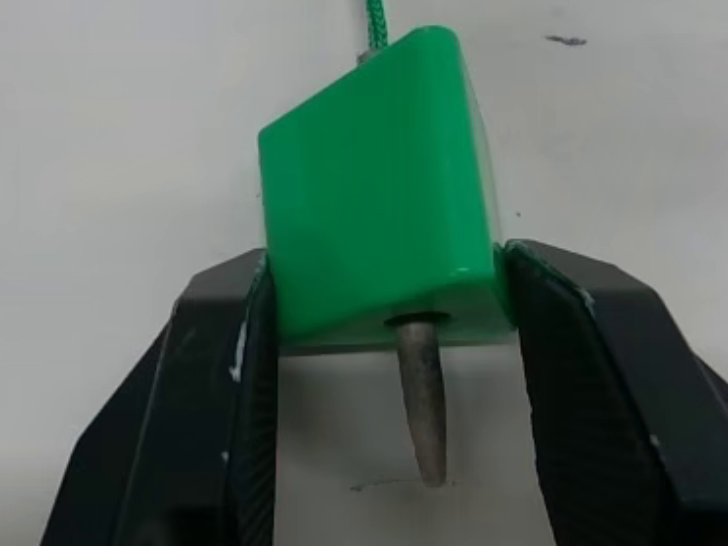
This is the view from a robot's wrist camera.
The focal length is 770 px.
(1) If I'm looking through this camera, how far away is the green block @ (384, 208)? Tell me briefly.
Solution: The green block @ (384, 208) sits about 3.3 inches away.
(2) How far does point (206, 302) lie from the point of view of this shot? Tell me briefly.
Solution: Around 3.1 inches.
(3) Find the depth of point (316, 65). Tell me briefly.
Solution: 4.3 inches, roughly.
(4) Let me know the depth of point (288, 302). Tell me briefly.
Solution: Close to 3.6 inches.
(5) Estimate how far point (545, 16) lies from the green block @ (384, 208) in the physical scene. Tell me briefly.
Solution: approx 2.0 inches
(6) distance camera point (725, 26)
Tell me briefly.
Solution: The depth is 4.8 inches.
